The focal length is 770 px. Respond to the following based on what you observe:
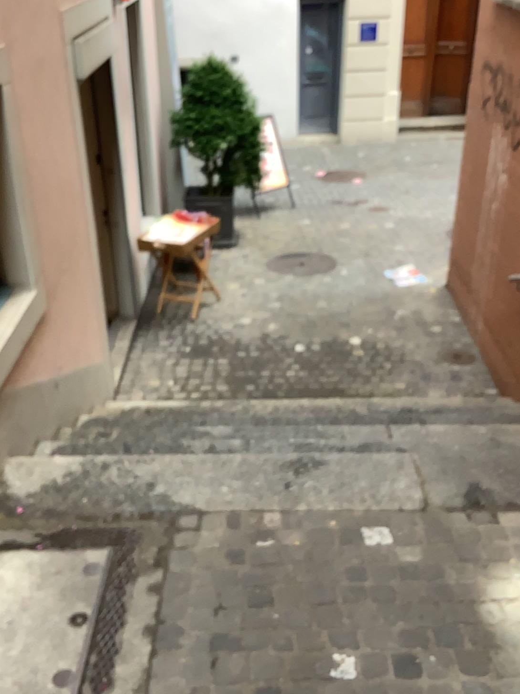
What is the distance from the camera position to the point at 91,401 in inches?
184

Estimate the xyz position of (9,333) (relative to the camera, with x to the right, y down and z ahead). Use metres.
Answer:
(-1.09, -0.06, 3.38)

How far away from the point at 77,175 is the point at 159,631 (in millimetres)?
2781

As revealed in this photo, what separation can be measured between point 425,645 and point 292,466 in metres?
1.07

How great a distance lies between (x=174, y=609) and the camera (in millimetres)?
2558

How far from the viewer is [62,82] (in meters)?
4.28

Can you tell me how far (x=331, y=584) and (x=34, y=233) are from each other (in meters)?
2.48

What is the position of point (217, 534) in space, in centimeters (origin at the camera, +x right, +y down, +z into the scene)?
(-16, 70, 290)

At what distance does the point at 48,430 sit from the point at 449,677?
2.42 meters

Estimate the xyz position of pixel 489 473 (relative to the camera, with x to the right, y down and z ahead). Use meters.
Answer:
(0.96, 0.53, 3.24)

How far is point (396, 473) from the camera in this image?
3.24 m

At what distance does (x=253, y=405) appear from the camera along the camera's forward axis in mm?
4769

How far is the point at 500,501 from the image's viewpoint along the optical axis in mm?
3050

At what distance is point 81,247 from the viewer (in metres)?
4.48

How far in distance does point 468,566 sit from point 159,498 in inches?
47.4

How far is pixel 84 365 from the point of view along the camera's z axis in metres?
4.60

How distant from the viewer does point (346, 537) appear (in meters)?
2.87
